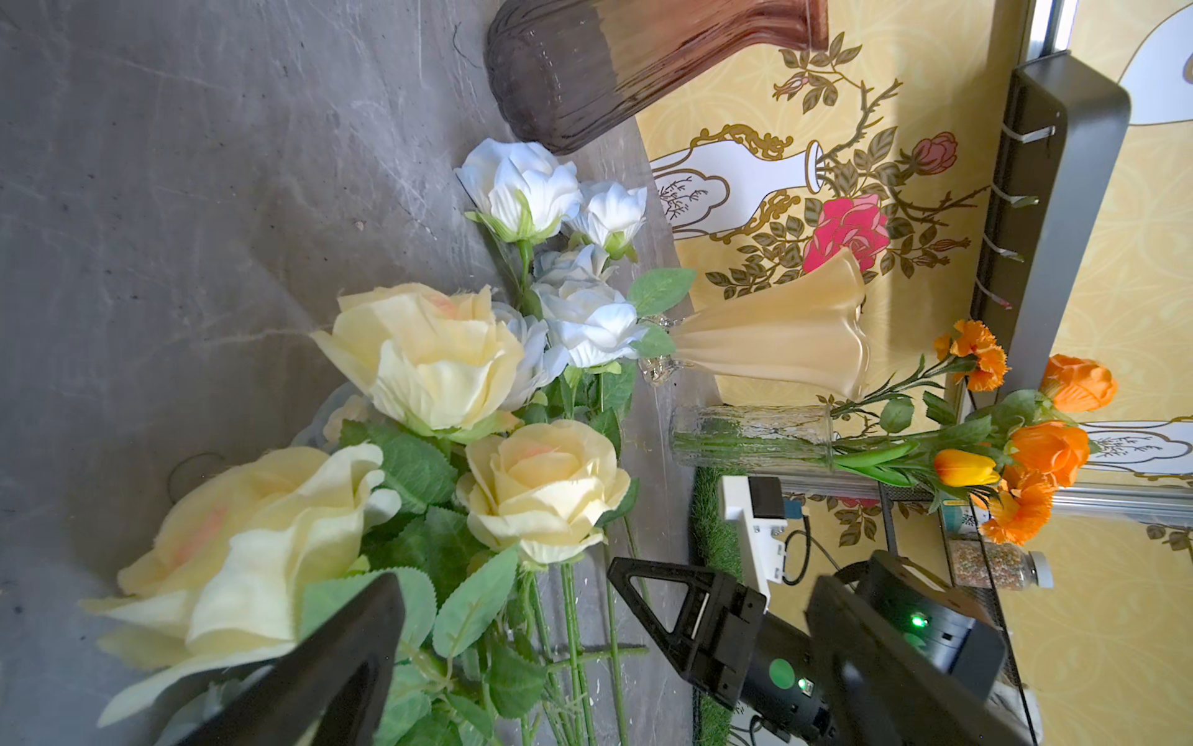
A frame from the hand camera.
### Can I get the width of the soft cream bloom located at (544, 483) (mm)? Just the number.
76

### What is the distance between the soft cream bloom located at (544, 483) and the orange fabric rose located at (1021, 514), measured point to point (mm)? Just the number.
482

